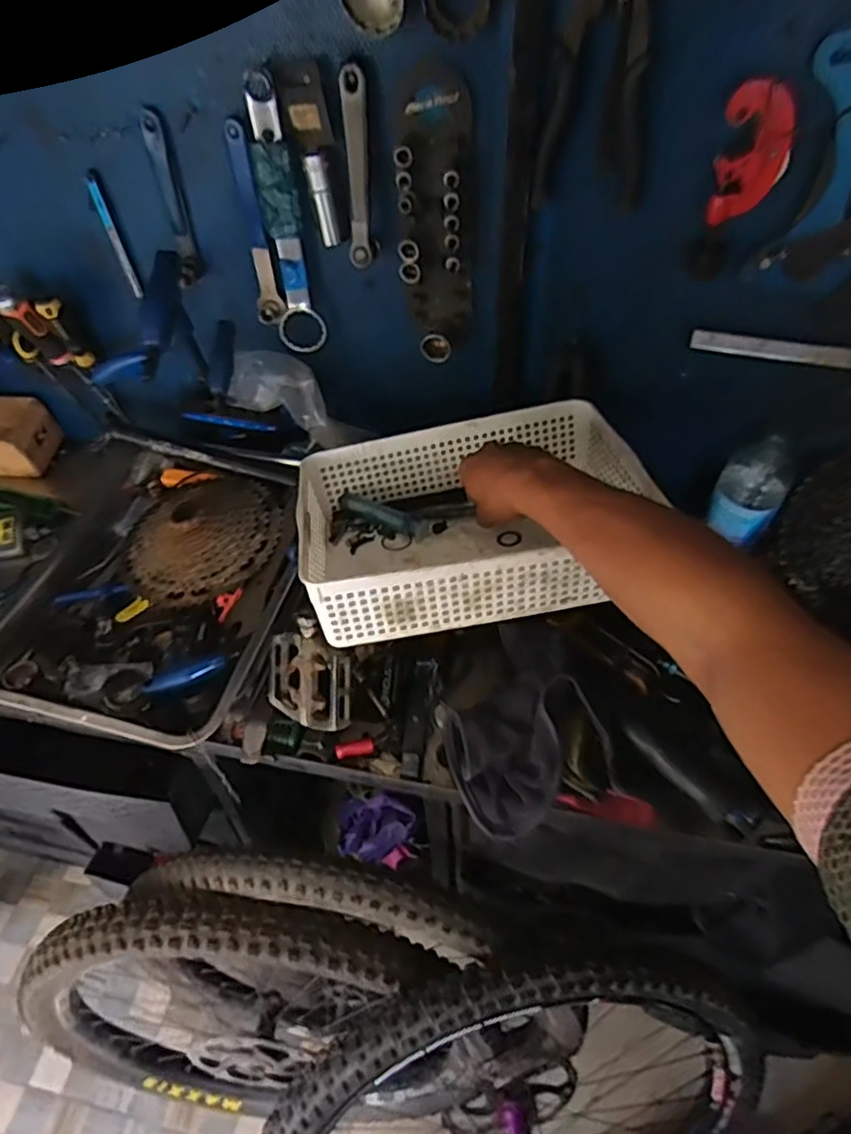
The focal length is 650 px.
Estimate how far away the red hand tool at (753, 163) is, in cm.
53.2
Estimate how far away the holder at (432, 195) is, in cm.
63.2
